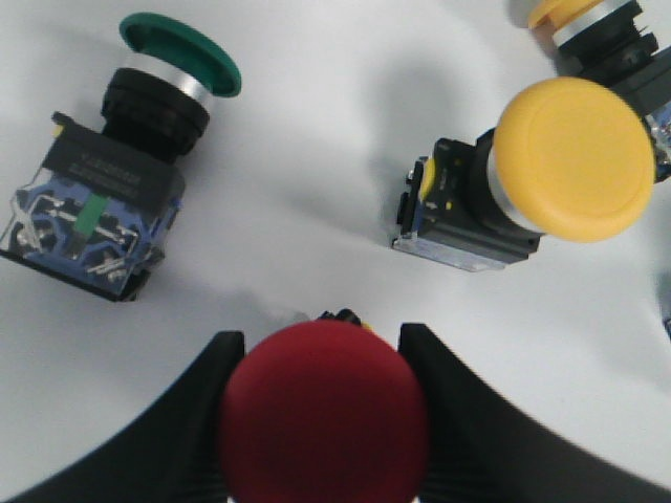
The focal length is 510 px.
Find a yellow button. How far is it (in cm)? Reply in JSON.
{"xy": [574, 157], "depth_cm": 11.5}
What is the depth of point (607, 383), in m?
0.192
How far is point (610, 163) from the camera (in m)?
0.117
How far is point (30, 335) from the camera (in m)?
0.156
